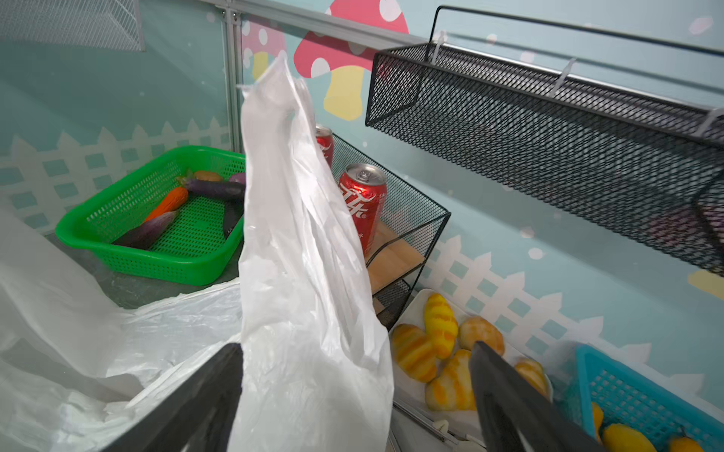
Input: If I flick the green basket located at column 162, row 262 sideways toward whichever left-or-right border of the image is closest, does it go left or right?
Output: Left
Input: If I add a logo on one half, which half keeps it off the part of the green basket located at column 162, row 262, right or left?
Output: Right
